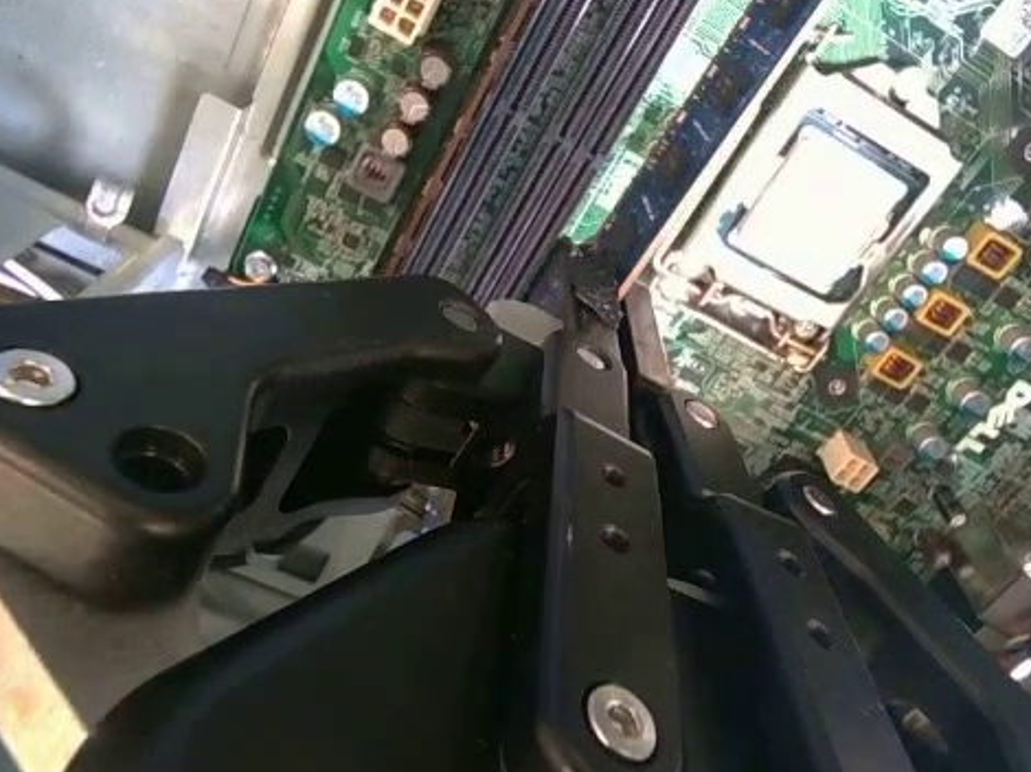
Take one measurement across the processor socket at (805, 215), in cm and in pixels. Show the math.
Physical span: about 6.7 cm
Opposite edges: (721, 328), (891, 101)
Span in the image = sqrt((891 - 721)^2 + (328 - 101)^2) = 284 px
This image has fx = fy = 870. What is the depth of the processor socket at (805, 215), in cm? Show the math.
Distance = focal length * physical span / span in the image = 870 * 6.7 / 284 = 20.5 cm
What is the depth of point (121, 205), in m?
0.20
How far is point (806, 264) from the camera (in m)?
0.21
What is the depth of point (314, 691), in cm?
6.2
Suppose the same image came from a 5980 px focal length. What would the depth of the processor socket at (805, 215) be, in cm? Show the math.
Distance = focal length * physical span / span in the image = 5980 * 6.7 / 284 = 141.1 cm
